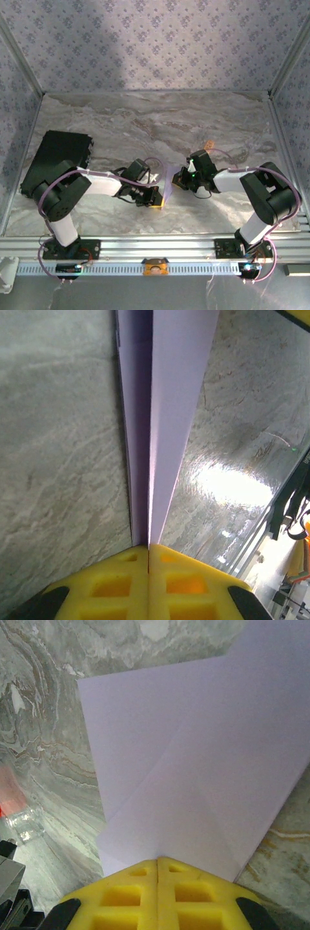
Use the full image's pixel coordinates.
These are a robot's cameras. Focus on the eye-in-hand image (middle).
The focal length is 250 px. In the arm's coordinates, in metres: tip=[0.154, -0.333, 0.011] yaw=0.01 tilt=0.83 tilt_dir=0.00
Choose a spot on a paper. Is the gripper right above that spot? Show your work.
Paper: at (172, 406)
Spot straight below the gripper: (142, 557)
Gap right in the image ~ 0.013 m
Gap up in the image ~ 0.054 m
Image right, in the arm's axes = (cos(yaw), sin(yaw)) = (cos(0.01), sin(0.01)) = (1.000, 0.010)
Image up, in the arm's axes = (-sin(yaw), cos(yaw)) = (-0.010, 1.000)
Move = gap right * image right + gap up * image up = 0.013 * (1.000, 0.010) + 0.054 * (-0.010, 1.000) = (0.012, 0.054) m
Goal = tip + move = (0.154, -0.333) + (0.012, 0.054) = (0.166, -0.279) m
Length of the move = sqrt(0.012**2 + 0.054**2) = 0.055 m
Lined up (within 0.02 m)? 0.055 >= 0.02, so no
